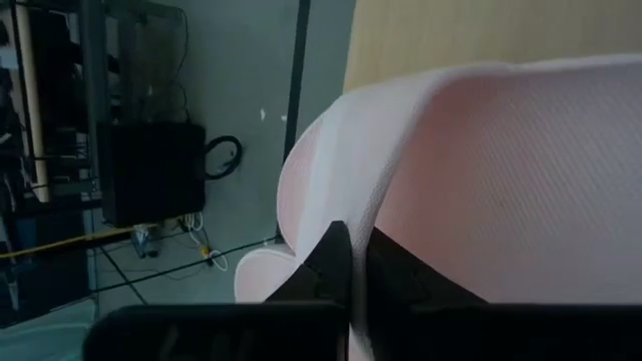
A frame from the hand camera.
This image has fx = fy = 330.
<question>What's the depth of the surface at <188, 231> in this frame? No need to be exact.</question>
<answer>~95 inches</answer>
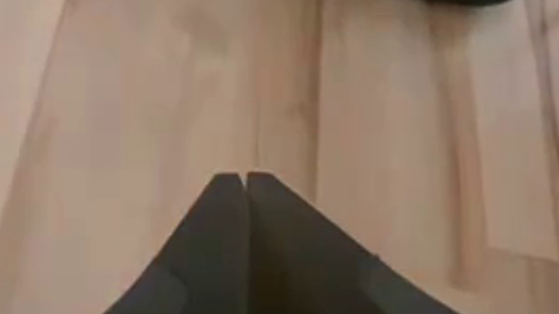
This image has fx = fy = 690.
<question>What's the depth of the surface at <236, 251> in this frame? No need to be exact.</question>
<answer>~3 inches</answer>
